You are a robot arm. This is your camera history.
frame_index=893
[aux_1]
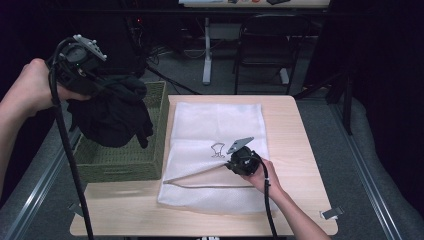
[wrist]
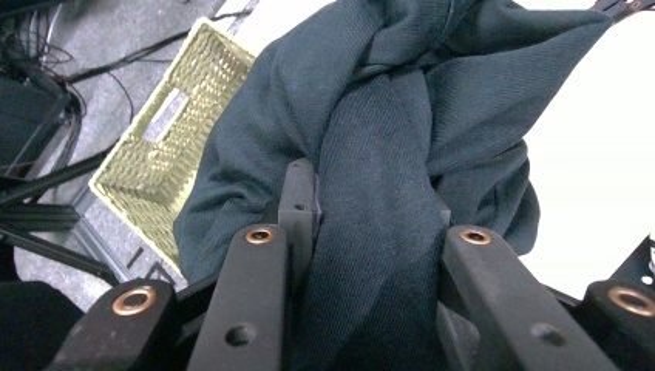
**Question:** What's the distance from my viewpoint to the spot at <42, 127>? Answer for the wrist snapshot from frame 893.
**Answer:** Roughly 144.7 cm.

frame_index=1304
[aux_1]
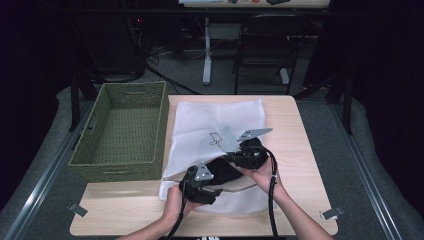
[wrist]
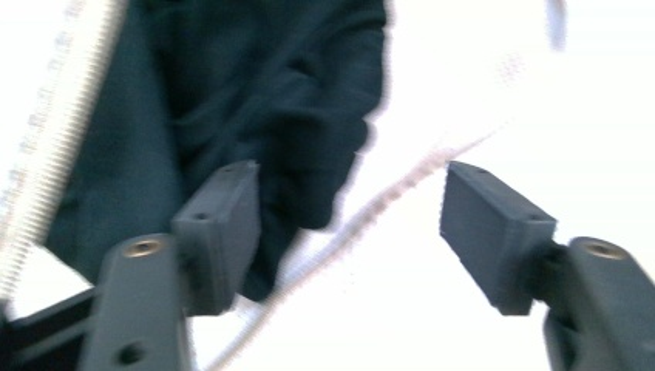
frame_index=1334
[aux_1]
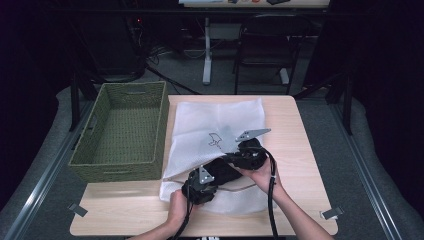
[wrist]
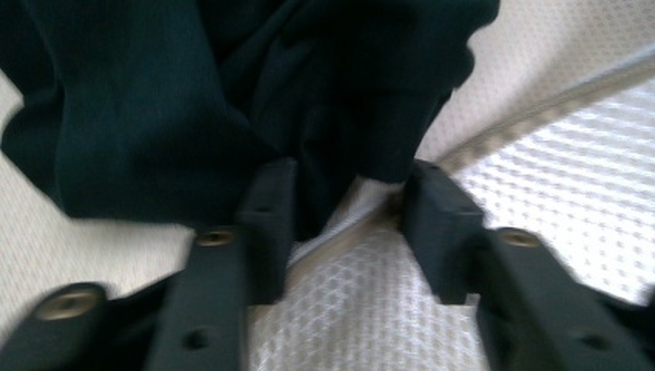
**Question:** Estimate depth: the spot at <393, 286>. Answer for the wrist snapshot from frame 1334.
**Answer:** That's 10.0 cm.

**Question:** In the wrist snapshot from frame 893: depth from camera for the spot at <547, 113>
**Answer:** I'd say 41.3 cm.

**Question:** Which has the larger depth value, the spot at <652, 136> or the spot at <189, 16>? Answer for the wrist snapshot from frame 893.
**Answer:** The spot at <189, 16> is the more distant one.

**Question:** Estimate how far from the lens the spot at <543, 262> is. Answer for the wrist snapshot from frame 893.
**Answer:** It's roughly 39.8 cm from the lens.

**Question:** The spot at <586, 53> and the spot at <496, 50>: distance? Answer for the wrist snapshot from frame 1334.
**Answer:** Roughly 3.6 cm.

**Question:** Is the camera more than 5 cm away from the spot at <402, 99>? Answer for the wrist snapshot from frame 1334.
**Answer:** yes

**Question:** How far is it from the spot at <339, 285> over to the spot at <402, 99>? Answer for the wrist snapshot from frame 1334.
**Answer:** Roughly 5.7 cm.

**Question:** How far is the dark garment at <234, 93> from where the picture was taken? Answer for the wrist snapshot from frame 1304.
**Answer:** The dark garment at <234, 93> sits about 11.4 cm away.

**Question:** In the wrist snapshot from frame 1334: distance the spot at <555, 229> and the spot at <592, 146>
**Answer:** Straight line: 3.8 cm.

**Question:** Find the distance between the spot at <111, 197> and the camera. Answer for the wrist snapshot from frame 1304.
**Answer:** Somewhere near 9.8 cm.

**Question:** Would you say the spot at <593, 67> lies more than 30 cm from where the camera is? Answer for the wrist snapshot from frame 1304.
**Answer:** no

